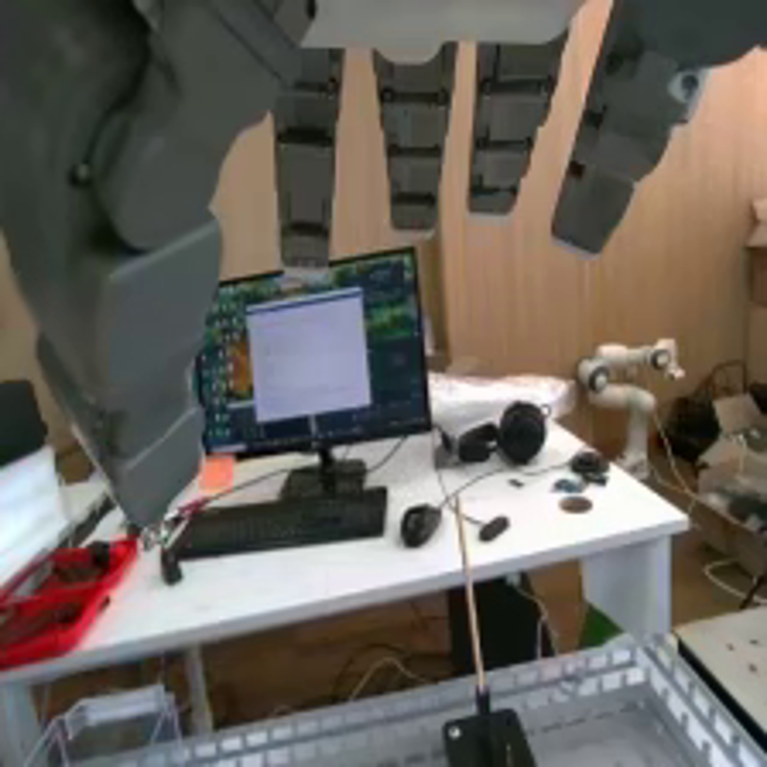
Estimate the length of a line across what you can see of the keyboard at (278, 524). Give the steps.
Real size ≈ 43.2 cm
Endpoints: (181, 536), (385, 511)
Size in the image = √((385 − 181)² + (536 − 511)²) = 206 px
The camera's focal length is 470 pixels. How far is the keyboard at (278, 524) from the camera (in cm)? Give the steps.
Distance = focal length × real size / size in the image = 470 × 43.2 / 206 = 98.6 cm
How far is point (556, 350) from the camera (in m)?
2.722
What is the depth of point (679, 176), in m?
2.737
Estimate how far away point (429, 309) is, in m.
2.754
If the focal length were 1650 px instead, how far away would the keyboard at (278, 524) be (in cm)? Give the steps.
Distance = focal length × real size / size in the image = 1650 × 43.2 / 206 = 346.0 cm
